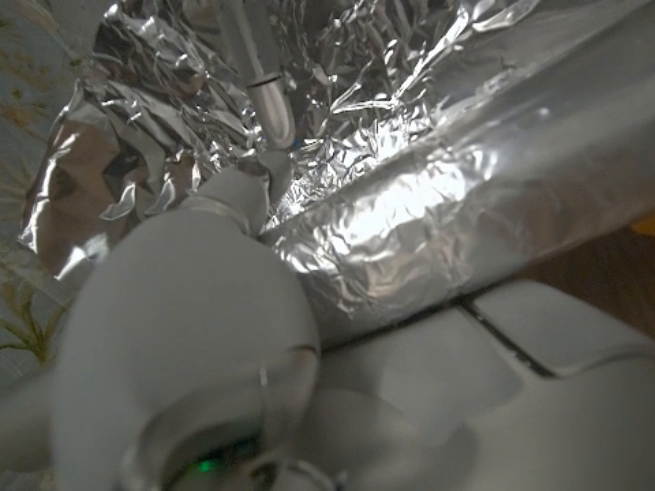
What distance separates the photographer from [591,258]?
202mm

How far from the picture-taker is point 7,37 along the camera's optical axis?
0.582m

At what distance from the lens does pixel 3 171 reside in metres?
0.457

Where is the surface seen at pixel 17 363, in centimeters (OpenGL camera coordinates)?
(-37.1, -13.0, -36.8)

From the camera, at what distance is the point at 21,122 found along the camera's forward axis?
516 millimetres

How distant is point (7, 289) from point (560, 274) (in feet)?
1.962

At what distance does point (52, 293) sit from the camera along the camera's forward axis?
426 mm

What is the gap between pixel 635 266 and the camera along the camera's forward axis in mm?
178

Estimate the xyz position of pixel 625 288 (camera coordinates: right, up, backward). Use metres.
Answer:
(0.174, -0.023, -0.173)

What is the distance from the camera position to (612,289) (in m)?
0.178

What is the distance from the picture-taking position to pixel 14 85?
1.778ft

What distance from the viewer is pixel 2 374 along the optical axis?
0.354 m

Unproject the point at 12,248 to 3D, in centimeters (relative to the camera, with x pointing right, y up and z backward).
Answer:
(-42.4, -0.5, -41.8)
